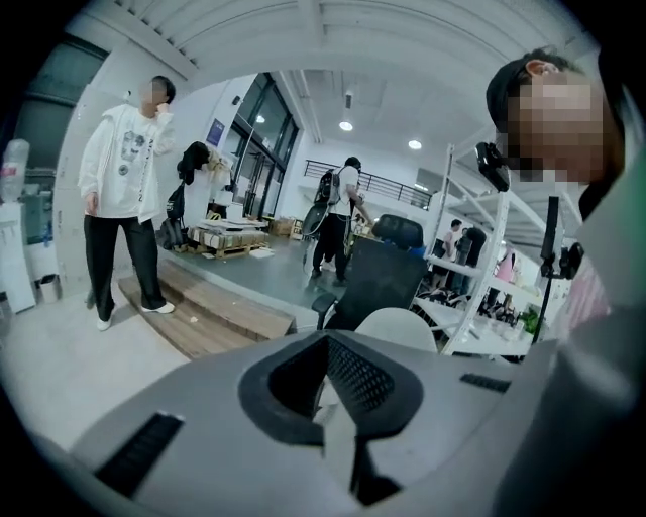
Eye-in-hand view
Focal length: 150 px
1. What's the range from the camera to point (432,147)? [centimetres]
413.4 cm
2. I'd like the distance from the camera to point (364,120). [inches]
164.2 in
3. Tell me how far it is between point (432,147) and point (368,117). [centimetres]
255.9 cm
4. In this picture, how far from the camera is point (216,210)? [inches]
98.6 in
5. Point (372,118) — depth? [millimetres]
3952 mm
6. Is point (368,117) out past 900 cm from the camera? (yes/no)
no
